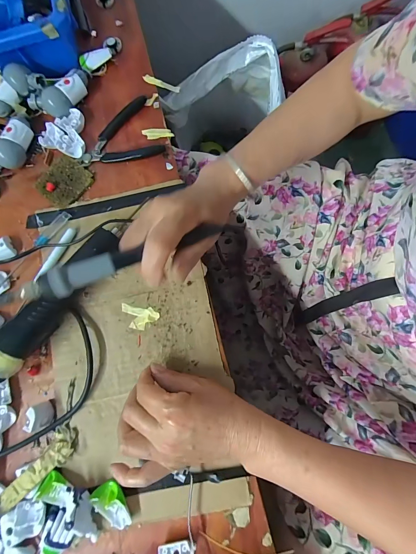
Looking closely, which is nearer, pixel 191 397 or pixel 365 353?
pixel 191 397

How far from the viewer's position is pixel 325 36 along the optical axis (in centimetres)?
70.4

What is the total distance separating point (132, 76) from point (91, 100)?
66mm

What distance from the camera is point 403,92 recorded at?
24.5cm

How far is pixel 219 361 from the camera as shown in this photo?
0.315 metres

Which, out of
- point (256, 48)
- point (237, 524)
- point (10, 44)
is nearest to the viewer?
point (237, 524)

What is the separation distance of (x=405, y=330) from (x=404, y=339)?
0.042 ft

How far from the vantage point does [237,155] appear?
0.935 ft

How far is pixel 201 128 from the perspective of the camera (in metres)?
0.820

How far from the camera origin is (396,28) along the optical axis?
232mm

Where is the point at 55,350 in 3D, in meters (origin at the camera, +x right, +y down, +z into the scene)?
(-0.178, 0.086, 0.330)

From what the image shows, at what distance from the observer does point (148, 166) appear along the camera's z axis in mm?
370

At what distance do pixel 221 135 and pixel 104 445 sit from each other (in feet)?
2.770

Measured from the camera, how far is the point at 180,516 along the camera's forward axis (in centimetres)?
28.8

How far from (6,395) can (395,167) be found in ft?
1.952

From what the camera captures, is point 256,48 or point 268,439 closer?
point 268,439

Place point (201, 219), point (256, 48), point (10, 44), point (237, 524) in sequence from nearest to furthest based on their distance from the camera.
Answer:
point (201, 219) < point (237, 524) < point (10, 44) < point (256, 48)

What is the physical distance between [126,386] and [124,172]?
26.5 centimetres

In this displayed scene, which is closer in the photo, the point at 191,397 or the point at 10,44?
the point at 191,397

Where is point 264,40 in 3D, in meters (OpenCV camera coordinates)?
(0.089, -0.375, 0.450)

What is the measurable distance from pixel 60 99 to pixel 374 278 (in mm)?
463

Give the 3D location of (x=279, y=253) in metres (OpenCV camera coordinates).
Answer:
(0.113, -0.038, 0.446)

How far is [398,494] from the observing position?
0.752ft
